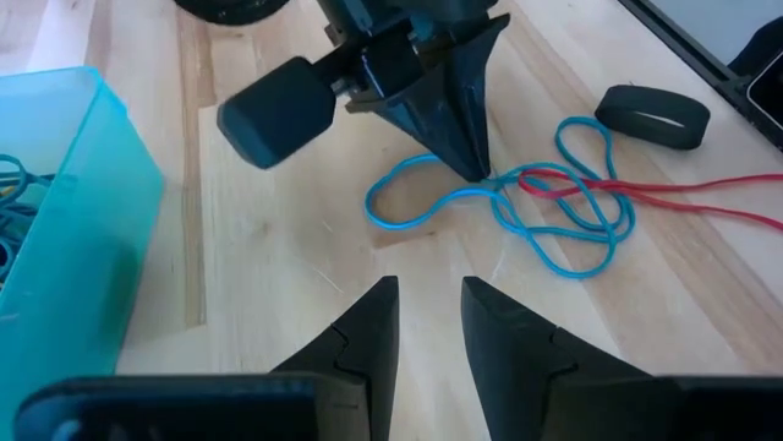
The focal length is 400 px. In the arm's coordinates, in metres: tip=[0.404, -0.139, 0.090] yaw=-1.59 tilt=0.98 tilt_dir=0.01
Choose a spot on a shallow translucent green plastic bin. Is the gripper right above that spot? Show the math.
Shallow translucent green plastic bin: pixel (82, 310)
Going straight down, the gripper lands at: (428, 373)
Offset right in the picture ≈ -0.143 m
Offset up in the picture ≈ 0.019 m
Picture right, in the arm's axes = (cos(yaw), sin(yaw)) = (cos(-1.59), sin(-1.59)) = (-0.019, -1.000)
Picture up, in the arm's axes = (-sin(yaw), cos(yaw)) = (1.000, -0.019)
Move = offset right × picture right + offset up × picture up = -0.143 × (-0.019, -1.000) + 0.019 × (1.000, -0.019) = (0.022, 0.143) m
Target = tip + move = (0.404, -0.139) + (0.022, 0.143) = (0.426, 0.004) m
Distance to move = √(0.022² + 0.143²) = 0.145 m
Lined up (within 0.02 m)? 0.145 ≥ 0.02, so no
